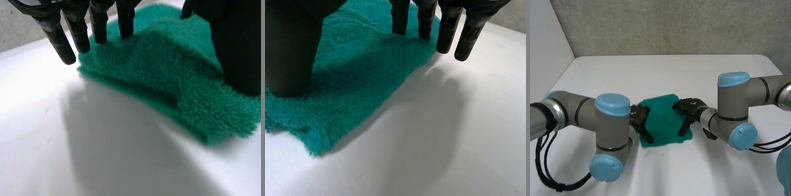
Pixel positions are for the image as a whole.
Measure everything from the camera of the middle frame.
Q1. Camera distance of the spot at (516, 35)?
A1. Approx. 0.456 m.

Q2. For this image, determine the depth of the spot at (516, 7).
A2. Approx. 0.465 m.

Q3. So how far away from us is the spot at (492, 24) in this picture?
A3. Approx. 0.504 m.

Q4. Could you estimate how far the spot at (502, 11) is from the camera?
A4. Approx. 0.491 m.

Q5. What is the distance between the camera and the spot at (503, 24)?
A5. Approx. 0.502 m.

